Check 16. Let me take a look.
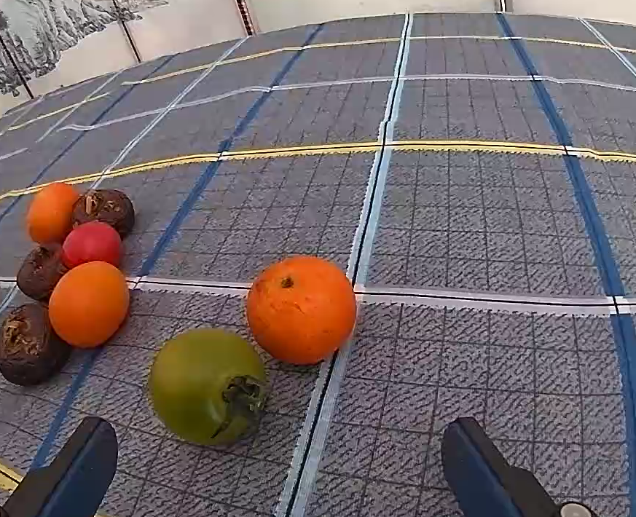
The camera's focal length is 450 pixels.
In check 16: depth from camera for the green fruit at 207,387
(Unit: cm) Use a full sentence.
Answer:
Judging by eye, the green fruit at 207,387 is 11.9 centimetres from the camera.
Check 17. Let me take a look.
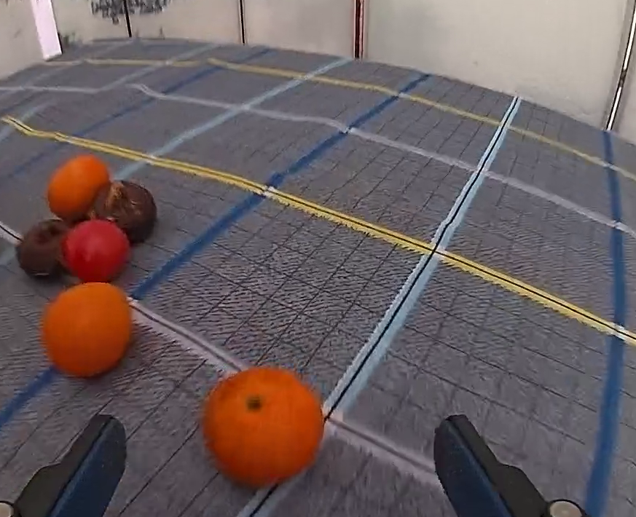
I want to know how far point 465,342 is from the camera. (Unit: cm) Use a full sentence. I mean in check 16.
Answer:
The camera is separated from point 465,342 by 14.5 centimetres.
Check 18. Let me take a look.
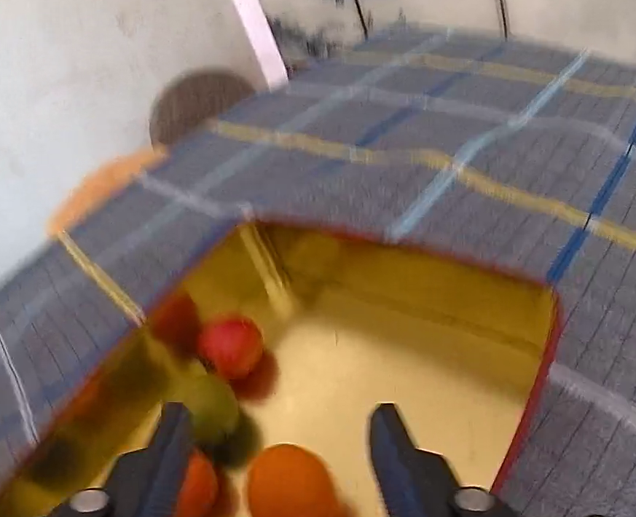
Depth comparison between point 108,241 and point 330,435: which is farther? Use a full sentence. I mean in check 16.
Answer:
Between point 330,435 and point 108,241, the one that lies farther from the camera is point 108,241.
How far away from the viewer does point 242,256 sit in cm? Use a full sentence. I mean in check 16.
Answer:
The depth of point 242,256 is 20.1 centimetres.
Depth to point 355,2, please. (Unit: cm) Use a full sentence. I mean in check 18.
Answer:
The camera depth at point 355,2 is 124.4 centimetres.
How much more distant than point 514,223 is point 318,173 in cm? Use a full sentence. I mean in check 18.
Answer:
How much farther point 318,173 is than point 514,223 from the camera: 10.1 centimetres.
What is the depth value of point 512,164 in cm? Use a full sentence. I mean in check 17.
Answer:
The z-distance from the camera to point 512,164 is 30.5 centimetres.
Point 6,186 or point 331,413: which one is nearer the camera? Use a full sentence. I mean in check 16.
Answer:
Of point 6,186 and point 331,413, the camera is closer to point 331,413.
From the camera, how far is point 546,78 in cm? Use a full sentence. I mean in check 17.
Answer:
Seen from the camera, point 546,78 lies at a depth of 66.1 centimetres.
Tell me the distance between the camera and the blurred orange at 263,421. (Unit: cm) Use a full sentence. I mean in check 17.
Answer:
The depth of the blurred orange at 263,421 is 11.9 centimetres.
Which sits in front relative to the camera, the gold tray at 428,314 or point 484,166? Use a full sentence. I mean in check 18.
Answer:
Between the gold tray at 428,314 and point 484,166, the one more in the foreground is the gold tray at 428,314.
